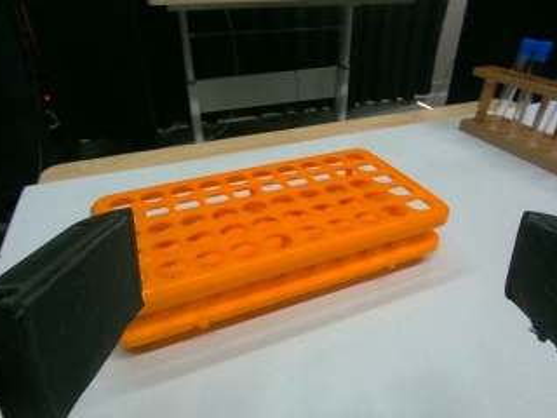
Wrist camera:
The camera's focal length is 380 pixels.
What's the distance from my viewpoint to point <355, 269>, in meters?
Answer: It's roughly 0.260 m from the lens.
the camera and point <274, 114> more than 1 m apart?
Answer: Yes
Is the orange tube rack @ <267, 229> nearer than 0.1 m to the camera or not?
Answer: No
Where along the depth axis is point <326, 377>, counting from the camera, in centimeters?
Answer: 21.3 cm.
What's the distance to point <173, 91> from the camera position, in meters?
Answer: Roughly 2.122 m.
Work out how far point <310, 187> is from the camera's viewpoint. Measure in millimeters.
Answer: About 300 mm.
